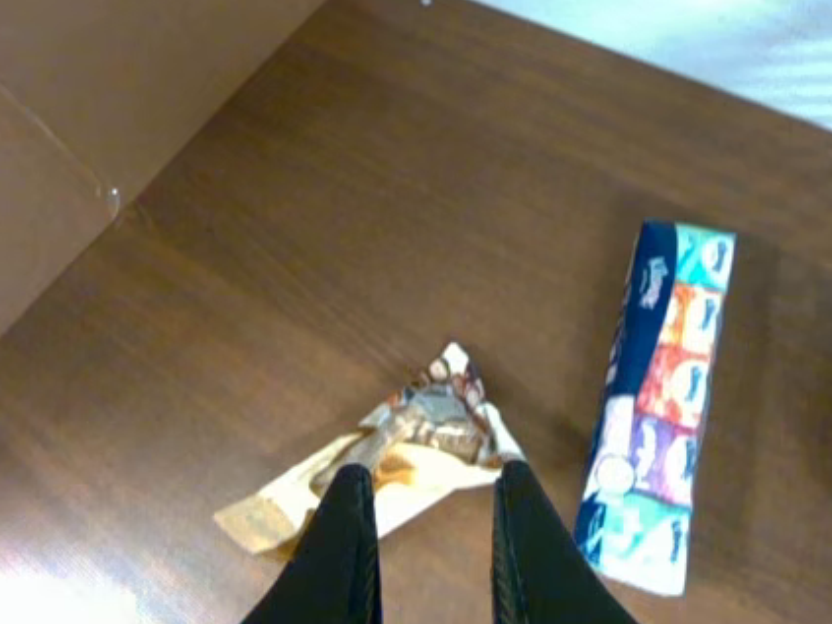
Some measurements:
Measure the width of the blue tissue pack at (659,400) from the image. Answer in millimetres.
70mm

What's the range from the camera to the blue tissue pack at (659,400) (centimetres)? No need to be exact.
45cm

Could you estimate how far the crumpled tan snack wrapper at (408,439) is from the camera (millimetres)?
460mm

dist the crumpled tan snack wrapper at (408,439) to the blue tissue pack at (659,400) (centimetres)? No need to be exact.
18cm

